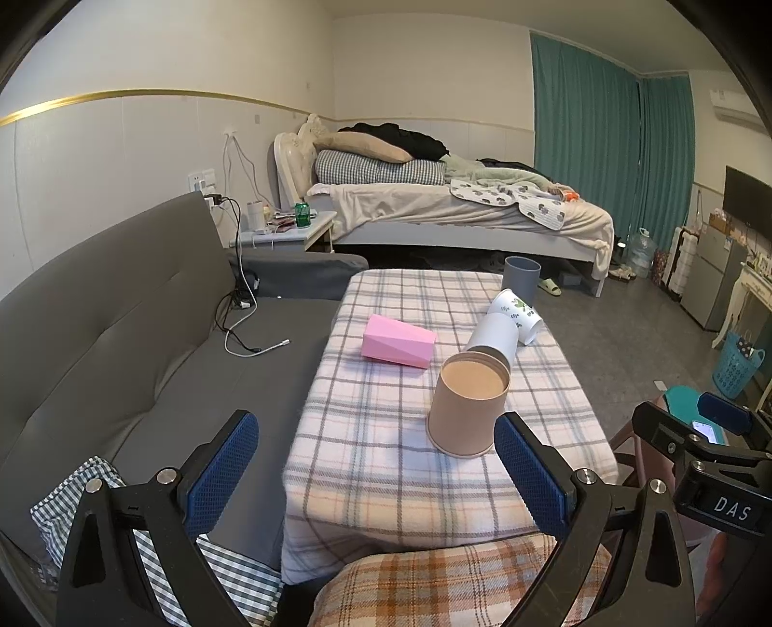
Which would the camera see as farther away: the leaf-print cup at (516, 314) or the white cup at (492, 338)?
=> The leaf-print cup is the more distant one.
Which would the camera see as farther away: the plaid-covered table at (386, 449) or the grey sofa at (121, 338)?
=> The grey sofa is the more distant one.
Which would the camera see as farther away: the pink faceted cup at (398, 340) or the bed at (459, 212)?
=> The bed is the more distant one.
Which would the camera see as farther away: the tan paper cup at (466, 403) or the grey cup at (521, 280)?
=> The grey cup is the more distant one.
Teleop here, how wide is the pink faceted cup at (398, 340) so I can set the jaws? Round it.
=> Around 2 inches across.
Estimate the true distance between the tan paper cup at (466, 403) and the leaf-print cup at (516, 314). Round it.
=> Roughly 10 inches.
